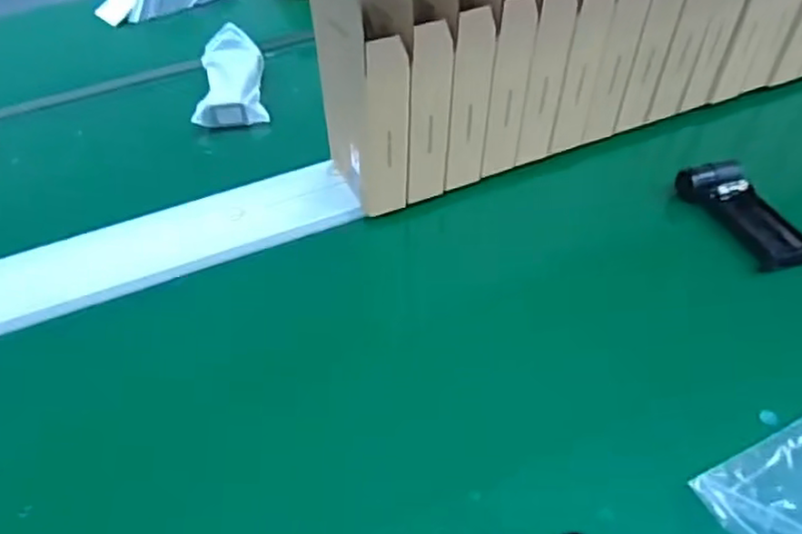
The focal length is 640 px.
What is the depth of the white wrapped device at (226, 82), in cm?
91.3
